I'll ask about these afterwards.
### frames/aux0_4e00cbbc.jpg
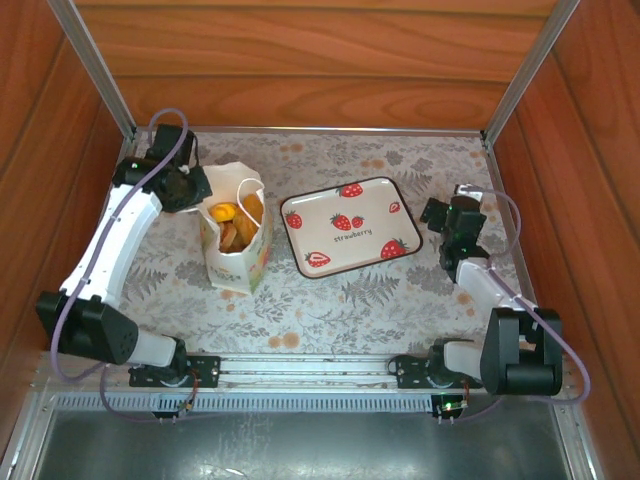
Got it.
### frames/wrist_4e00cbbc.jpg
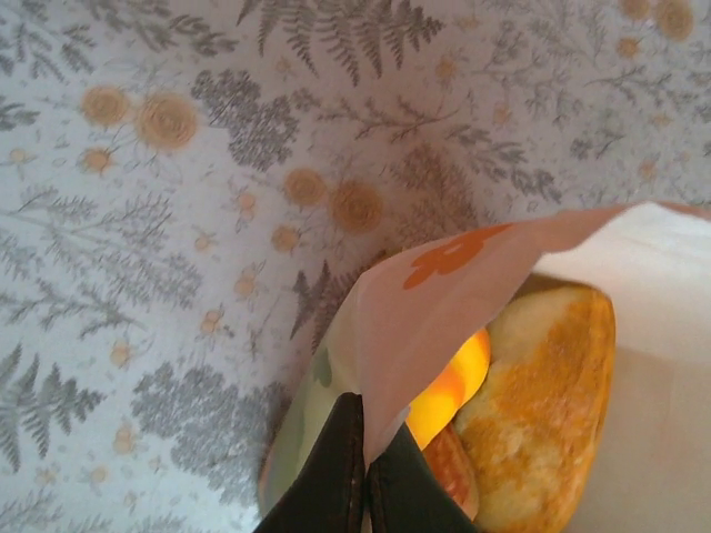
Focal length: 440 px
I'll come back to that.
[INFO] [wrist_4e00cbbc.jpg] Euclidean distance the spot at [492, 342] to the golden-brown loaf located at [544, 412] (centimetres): 3.6
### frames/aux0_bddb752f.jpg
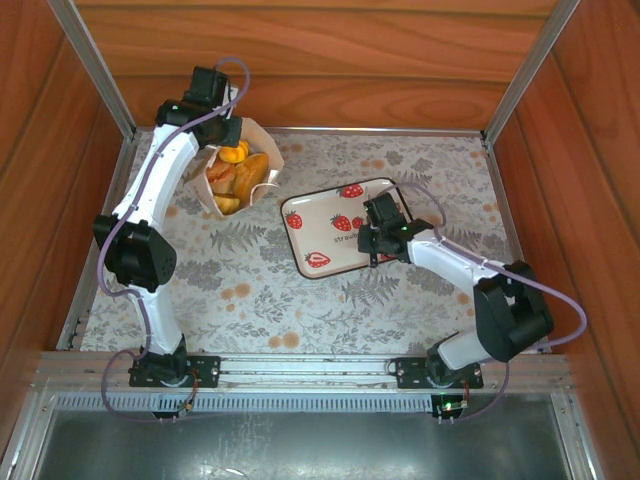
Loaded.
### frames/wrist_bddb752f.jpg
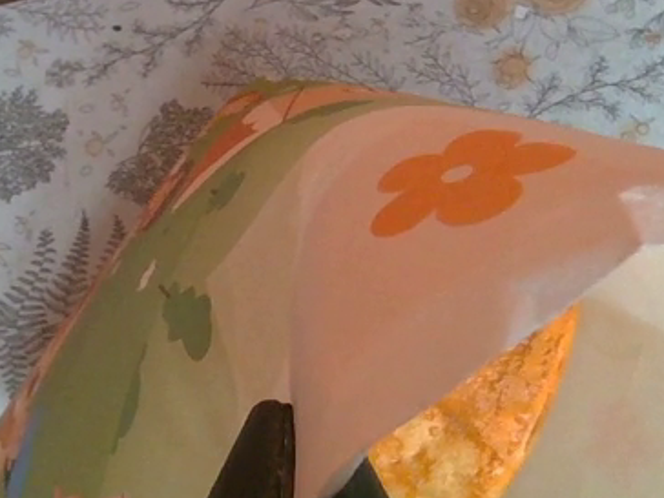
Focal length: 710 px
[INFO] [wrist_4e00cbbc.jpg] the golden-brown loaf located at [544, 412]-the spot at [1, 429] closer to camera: golden-brown loaf located at [544, 412]
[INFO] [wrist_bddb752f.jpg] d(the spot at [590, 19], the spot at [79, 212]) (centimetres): 28.7
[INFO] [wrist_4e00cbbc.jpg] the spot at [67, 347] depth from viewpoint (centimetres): 28.7
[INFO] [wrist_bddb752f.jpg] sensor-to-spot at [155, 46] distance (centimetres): 37.9
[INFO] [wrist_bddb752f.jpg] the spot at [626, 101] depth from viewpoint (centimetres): 36.7
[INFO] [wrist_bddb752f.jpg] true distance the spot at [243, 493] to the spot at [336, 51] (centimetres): 33.3
